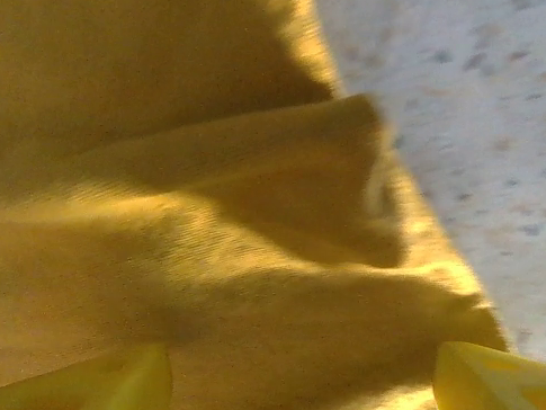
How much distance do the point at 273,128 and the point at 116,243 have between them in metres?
0.043

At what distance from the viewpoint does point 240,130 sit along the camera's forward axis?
0.083 meters

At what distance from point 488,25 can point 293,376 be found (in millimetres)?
86

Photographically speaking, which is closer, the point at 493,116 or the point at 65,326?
the point at 493,116

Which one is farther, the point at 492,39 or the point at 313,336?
the point at 313,336

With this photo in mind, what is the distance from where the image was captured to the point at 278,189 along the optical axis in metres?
0.089

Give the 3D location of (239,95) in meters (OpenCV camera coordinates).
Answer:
(-0.006, -0.020, 0.083)

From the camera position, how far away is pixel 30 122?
0.087m

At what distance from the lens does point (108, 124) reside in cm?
8.7

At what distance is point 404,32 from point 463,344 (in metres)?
0.060

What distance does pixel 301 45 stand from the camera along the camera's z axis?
3.07 inches

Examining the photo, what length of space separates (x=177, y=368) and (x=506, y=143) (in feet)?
0.291

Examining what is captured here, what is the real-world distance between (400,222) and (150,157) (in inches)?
1.99

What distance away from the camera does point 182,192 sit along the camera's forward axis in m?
0.089

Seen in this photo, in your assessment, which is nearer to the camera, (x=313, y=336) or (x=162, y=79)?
(x=162, y=79)

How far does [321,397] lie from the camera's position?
0.106 meters

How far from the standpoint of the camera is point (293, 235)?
9.2 cm

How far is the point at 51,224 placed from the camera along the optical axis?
94 mm

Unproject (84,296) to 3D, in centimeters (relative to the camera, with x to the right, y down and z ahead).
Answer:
(-4.3, 2.1, 10.2)

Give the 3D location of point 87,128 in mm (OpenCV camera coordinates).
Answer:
(-36, -15, 87)
